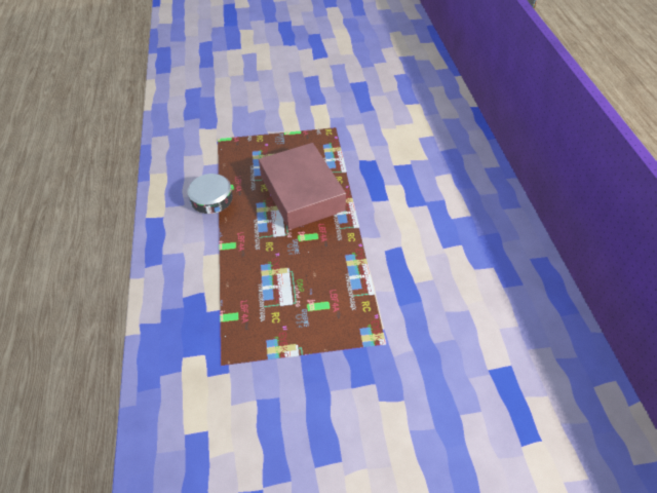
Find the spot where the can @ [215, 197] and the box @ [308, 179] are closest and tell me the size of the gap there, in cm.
approx. 7.0 cm
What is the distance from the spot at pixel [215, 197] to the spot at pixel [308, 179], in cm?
approx. 18.4 cm
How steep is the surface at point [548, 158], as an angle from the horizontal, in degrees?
approx. 90 degrees
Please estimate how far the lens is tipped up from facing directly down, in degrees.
approx. 39 degrees
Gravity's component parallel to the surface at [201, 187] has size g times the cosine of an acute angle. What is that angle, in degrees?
approx. 90 degrees
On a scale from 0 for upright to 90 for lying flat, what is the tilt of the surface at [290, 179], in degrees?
approx. 90 degrees
